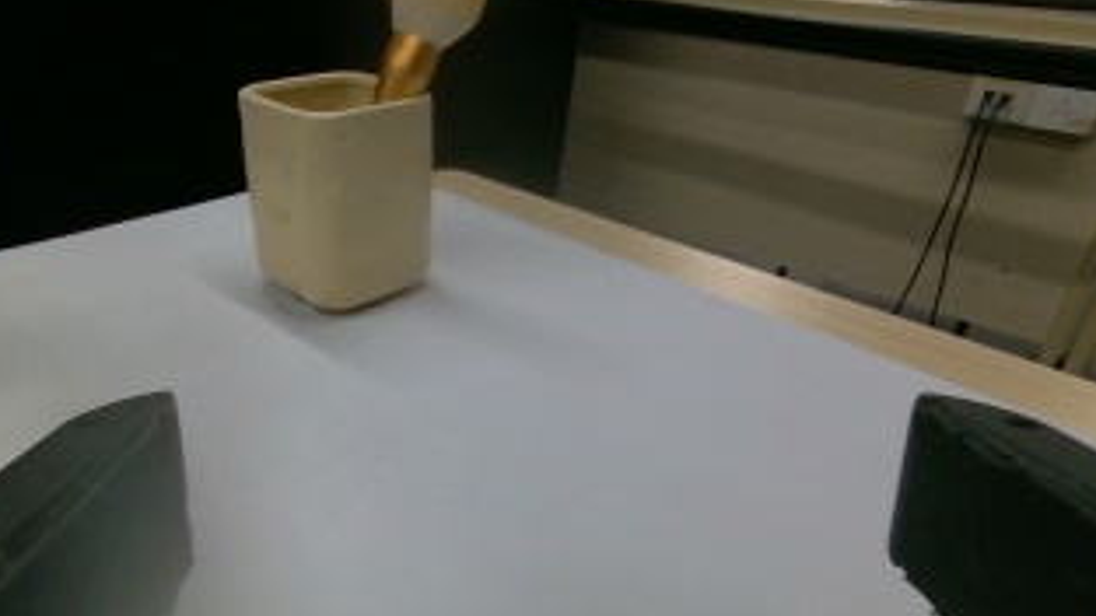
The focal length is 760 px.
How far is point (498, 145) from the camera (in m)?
1.31
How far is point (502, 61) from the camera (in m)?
1.23
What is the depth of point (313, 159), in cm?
36.0
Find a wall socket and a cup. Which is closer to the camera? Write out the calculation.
Wall socket: pixel (1059, 110), depth ~ 115.1 cm
Cup: pixel (334, 148), depth ~ 36.0 cm
Comparison: 36.0 < 115.1
Closer to the camera: cup
